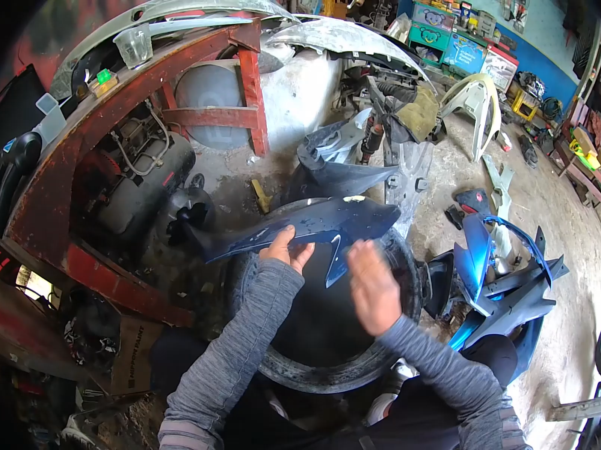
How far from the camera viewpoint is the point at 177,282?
29.49 inches

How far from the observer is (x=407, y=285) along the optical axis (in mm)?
524

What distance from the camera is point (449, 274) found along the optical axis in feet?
2.333

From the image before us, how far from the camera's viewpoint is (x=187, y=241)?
0.828 m

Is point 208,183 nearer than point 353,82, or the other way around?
point 208,183

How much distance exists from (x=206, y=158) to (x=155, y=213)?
40.7cm

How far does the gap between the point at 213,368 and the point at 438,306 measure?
0.765 metres

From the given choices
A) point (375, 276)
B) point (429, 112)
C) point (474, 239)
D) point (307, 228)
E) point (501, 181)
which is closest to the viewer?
point (375, 276)

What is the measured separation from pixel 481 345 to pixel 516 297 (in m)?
0.531

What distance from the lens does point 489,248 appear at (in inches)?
22.56

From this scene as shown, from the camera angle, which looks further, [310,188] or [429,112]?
[310,188]

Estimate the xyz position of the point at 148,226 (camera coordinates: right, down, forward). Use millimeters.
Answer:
(-593, 3, 758)

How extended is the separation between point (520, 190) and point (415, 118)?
1.179 meters

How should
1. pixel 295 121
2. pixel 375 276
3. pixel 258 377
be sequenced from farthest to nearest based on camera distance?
1. pixel 295 121
2. pixel 258 377
3. pixel 375 276

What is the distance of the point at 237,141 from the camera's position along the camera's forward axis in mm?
1009

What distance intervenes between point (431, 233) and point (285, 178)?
667 millimetres

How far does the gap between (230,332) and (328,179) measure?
1.822 feet

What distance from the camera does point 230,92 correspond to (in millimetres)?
818

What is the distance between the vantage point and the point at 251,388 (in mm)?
427

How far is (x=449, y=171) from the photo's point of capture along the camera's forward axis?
102.9 cm

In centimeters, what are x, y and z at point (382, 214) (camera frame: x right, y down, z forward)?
(16.0, -2.0, 43.2)

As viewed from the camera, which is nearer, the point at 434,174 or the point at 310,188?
the point at 310,188

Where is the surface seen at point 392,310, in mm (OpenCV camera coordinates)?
(142, 133, 320)
